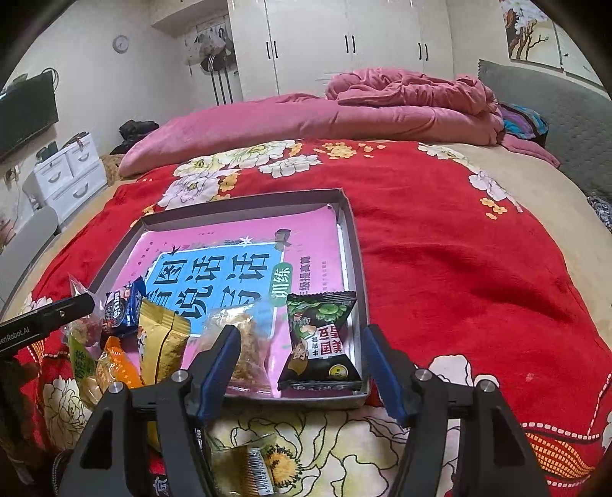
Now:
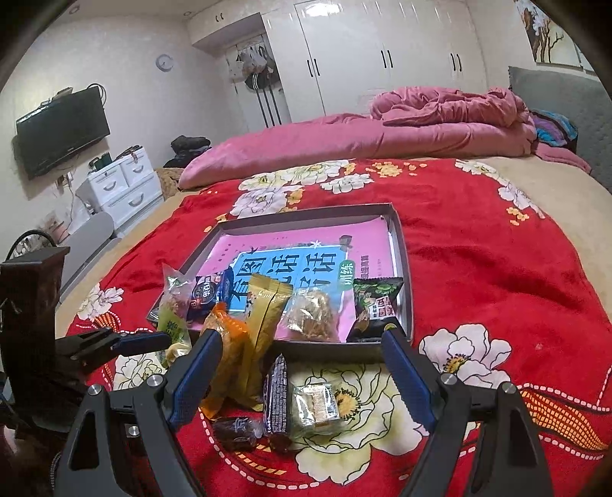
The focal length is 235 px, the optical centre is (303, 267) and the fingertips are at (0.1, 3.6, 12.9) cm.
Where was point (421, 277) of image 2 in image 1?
[381, 287]
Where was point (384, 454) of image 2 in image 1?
out of view
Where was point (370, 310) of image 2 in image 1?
[309, 344]
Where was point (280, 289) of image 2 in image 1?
[175, 324]
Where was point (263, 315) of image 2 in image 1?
[156, 363]
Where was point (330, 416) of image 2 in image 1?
[261, 491]
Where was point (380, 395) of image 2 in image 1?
[326, 457]
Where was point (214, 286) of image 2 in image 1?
[124, 303]
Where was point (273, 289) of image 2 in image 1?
[167, 324]
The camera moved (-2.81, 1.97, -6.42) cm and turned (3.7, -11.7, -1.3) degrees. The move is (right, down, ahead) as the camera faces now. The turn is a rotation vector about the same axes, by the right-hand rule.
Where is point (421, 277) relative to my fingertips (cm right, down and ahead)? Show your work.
In image 1: (381, 287)
Lens distortion: small
Corrected for the turn = (381, 287) rotated by (-3.7, 11.7, 1.3) degrees = (439, 308)
Parallax in y = 308 - 277 = 31 px
Pixels from centre = 308 - 267 = 41 px
Depth = (focal length * move down - pixels from centre * move ahead) / parallax = (235 * 1.97 - 41 * (-6.42)) / 31 = (462.95 - (-263.22)) / 31 = 726.17 / 31 = 23.4 cm
Right of the camera ~ 12.9 cm
Down from the camera ~ 1.1 cm
Offset = (right, down, depth) - fingertips = (12.9, 1.1, 23.4) - (0.1, 3.6, 12.9) = (12.8, -2.5, 10.5) cm
Between the fingers? no
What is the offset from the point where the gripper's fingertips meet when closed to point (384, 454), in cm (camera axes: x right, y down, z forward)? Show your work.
In image 1: out of view, so can't triangulate
Depth ~ 11.6 cm
Right of the camera ~ 5.6 cm
Down from the camera ~ 12.8 cm
Offset = (right, down, depth) - fingertips = (5.6, 12.8, 11.6) - (0.1, 3.6, 12.9) = (5.5, 9.2, -1.3) cm
Between the fingers? no
